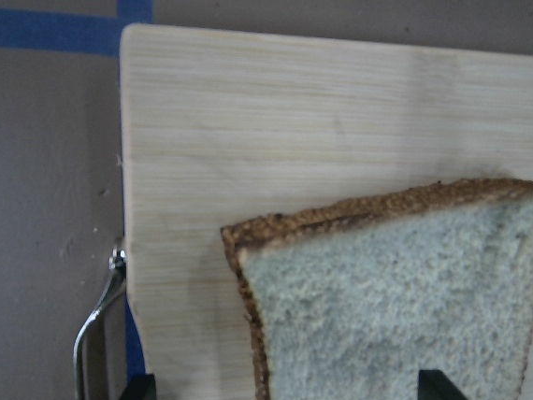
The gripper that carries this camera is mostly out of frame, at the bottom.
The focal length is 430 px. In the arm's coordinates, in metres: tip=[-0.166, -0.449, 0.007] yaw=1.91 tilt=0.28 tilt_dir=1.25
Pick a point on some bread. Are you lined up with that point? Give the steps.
Bread: pixel (365, 292)
Going straight down, the gripper lands at: (284, 383)
Gap right in the picture ≈ 0.021 m
Gap up in the picture ≈ 0.041 m
Picture right, in the arm's axes = (cos(yaw), sin(yaw)) = (cos(1.91), sin(1.91)) = (-0.333, 0.943)
Picture up, in the arm's axes = (-sin(yaw), cos(yaw)) = (-0.943, -0.333)
Move = gap right × picture right + gap up × picture up = 0.021 × (-0.333, 0.943) + 0.041 × (-0.943, -0.333) = (-0.046, 0.006) m
Goal = tip + move = (-0.166, -0.449) + (-0.046, 0.006) = (-0.212, -0.443) m
Length of the move = √((-0.046)² + 0.006²) = 0.046 m
Lined up (within 0.02 m)? 0.046 ≥ 0.02, so no
